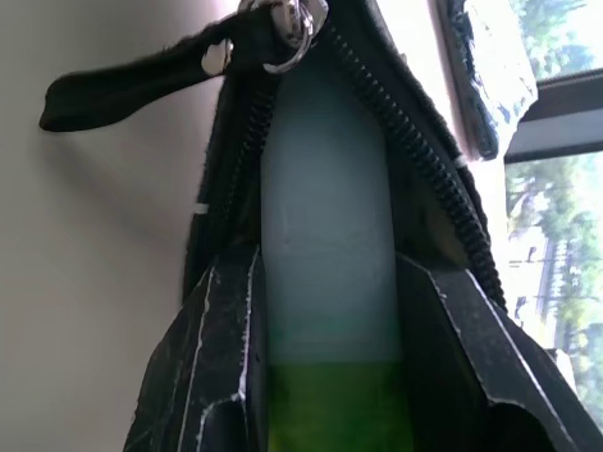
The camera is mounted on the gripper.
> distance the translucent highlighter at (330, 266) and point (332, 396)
Looks like 0.8 inches.
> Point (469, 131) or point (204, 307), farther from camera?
It would be point (469, 131).
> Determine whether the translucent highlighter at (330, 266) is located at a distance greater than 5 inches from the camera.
No.
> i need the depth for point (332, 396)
Approximately 3.1 inches.
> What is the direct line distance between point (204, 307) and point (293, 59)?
Roughly 1.6 inches.
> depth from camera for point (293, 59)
Close to 3.1 inches.
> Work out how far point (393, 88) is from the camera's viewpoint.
Roughly 3.3 inches.
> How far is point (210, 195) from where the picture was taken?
About 3.5 inches from the camera.
